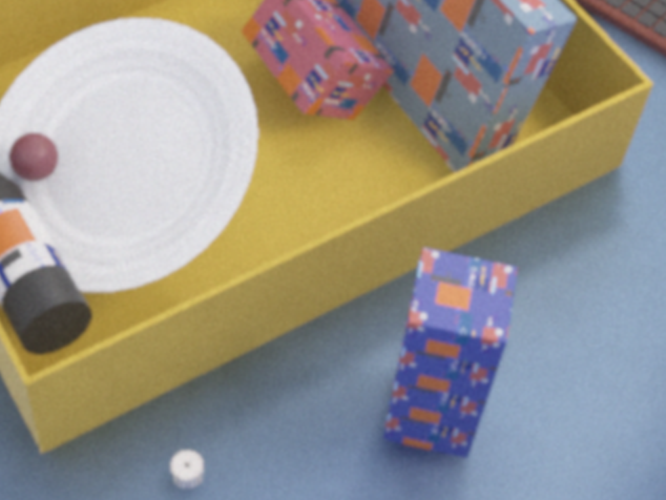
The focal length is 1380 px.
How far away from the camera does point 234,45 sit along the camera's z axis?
1.378 metres

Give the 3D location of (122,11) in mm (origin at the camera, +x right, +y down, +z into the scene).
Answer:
(-212, -242, 1382)

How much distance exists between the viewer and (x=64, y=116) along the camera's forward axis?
1.196 meters

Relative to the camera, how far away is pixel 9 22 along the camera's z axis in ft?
4.270

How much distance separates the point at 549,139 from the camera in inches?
47.23

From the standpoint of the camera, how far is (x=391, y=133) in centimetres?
132.9

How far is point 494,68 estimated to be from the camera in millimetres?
1202

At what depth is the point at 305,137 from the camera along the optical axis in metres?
1.320

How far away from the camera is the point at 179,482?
1115 mm

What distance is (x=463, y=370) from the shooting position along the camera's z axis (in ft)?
3.404
